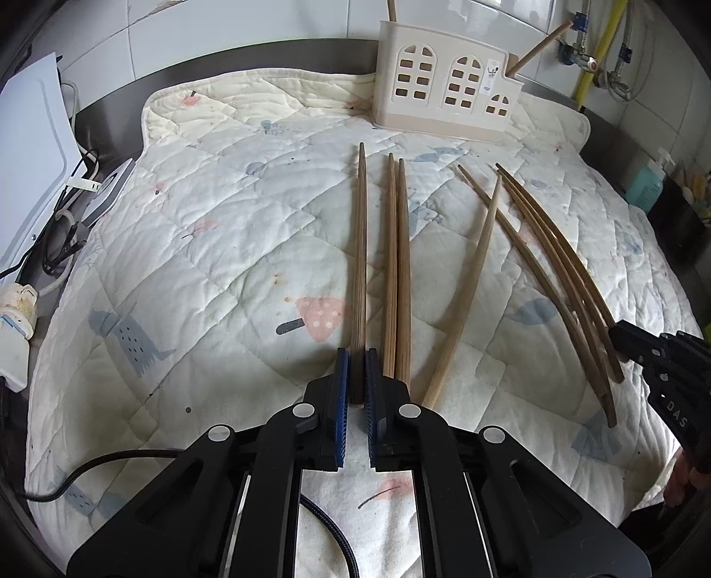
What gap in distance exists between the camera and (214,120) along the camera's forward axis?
0.930ft

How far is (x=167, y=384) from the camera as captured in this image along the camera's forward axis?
107 millimetres

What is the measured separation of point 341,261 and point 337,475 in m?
0.115

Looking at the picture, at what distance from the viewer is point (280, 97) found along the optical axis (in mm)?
290

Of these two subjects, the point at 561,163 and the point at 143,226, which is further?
the point at 561,163

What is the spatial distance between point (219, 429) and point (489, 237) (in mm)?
196

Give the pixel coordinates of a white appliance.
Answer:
[31,147]

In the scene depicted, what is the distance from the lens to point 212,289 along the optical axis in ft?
0.466

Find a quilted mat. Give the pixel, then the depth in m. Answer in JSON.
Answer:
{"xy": [213, 249], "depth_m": 0.160}

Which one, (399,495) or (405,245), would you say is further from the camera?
(405,245)

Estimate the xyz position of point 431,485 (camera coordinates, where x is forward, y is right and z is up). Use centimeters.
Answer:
(4.6, 1.6, -4.3)

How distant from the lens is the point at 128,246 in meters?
0.159

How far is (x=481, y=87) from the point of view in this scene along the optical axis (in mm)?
242

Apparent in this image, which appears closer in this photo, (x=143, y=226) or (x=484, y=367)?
(x=484, y=367)

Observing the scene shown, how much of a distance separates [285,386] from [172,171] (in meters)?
0.258

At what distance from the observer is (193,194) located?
0.646ft

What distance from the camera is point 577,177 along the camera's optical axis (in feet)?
1.002

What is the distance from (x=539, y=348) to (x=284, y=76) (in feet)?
1.274

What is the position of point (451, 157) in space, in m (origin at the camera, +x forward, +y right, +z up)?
(0.261, 0.101, 0.140)
